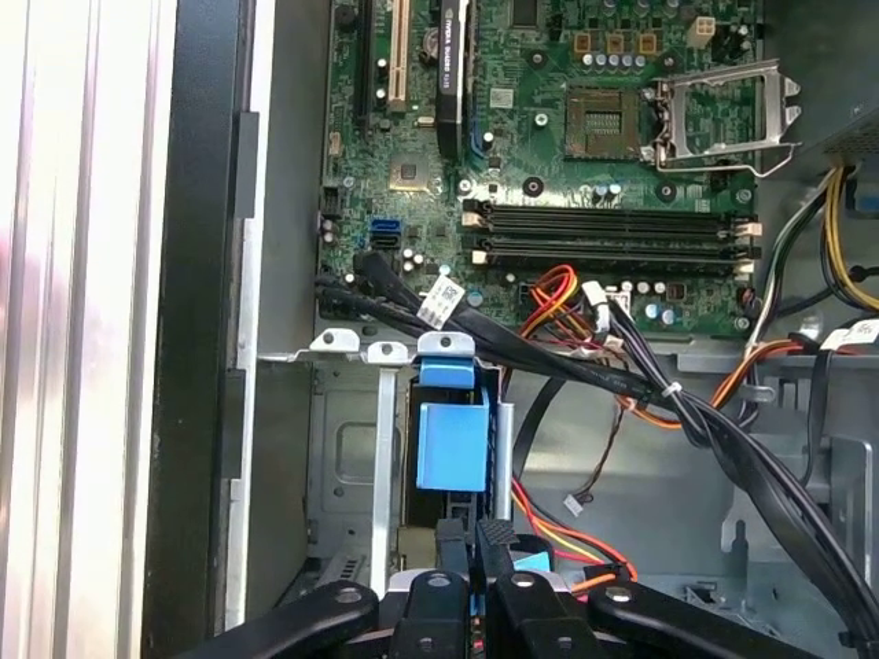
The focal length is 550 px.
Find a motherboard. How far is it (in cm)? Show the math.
Location: (496, 154)
Opposite edges: (324, 169), (751, 169)
Size in pixels = 751 - 324 = 427 px
Physical size ≈ 23.4 cm
Depth = focal length · physical size / size in pixels = 550 · 23.4 / 427 = 30.1 cm
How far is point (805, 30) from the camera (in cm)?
27.9
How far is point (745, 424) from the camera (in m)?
0.275
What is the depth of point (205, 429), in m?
0.152
